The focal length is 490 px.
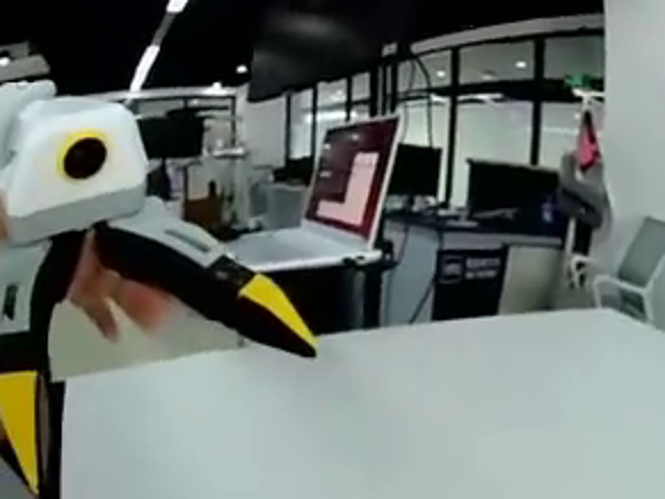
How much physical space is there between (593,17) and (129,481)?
3.55m

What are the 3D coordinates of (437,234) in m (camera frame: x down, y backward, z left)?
(-0.079, -2.172, -0.471)

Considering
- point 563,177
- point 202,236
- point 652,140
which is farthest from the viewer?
point 563,177

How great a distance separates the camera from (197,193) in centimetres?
441.2

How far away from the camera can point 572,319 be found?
0.95m

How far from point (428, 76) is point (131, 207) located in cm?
449.4

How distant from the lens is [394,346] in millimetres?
713

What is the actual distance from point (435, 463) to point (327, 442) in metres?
0.11

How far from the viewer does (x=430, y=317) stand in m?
2.25

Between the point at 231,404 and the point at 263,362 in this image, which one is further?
the point at 263,362

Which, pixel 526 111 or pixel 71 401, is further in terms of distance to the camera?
pixel 526 111

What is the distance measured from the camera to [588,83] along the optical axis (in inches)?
121.16

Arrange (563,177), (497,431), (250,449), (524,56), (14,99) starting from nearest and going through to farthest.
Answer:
(14,99) → (250,449) → (497,431) → (563,177) → (524,56)

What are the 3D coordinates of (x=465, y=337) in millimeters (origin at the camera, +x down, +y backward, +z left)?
(139, -772, -220)

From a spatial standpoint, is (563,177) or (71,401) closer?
(71,401)

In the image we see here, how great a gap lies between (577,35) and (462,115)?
4.407ft

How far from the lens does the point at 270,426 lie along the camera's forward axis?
46.9cm

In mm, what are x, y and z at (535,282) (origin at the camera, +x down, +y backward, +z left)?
(128, -2406, -1066)

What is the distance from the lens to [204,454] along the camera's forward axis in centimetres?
41.3

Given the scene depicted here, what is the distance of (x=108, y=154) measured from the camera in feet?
0.71

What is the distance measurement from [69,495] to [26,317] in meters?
0.25

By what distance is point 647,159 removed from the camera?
2.01 meters

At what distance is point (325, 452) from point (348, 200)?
530 mm
